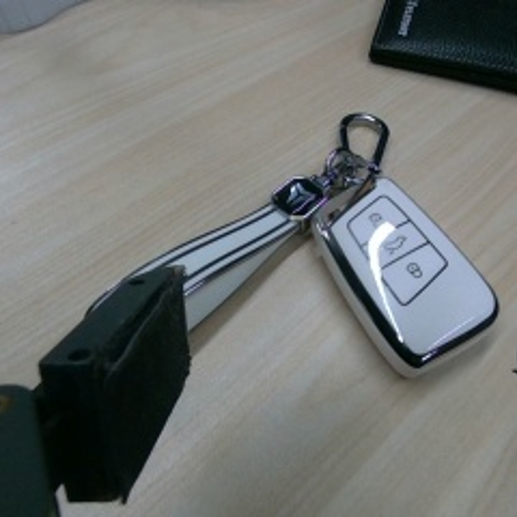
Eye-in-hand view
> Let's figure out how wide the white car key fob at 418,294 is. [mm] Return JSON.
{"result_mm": 40}
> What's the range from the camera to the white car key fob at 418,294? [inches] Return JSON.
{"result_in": 5.6}
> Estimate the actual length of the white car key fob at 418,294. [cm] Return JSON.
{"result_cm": 5.9}
